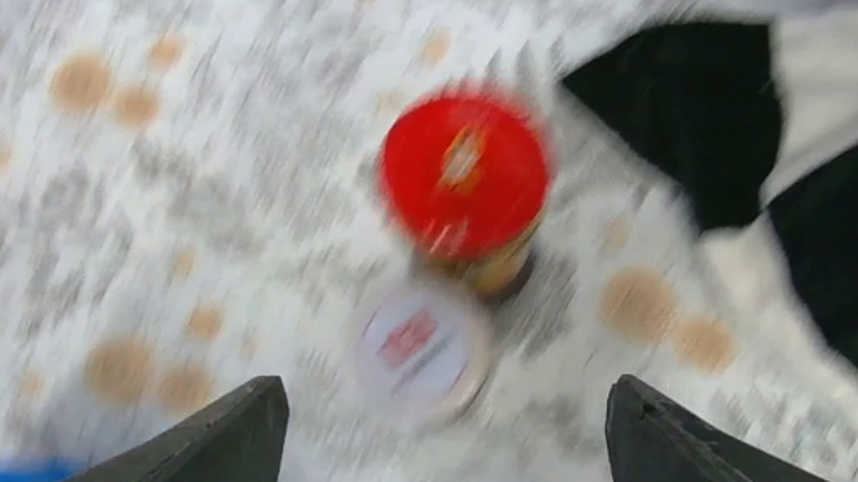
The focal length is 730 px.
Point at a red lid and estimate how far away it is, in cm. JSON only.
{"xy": [462, 154], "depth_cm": 27.4}
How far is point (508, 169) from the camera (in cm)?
27.1
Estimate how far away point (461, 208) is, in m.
0.270
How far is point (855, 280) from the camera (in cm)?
30.0
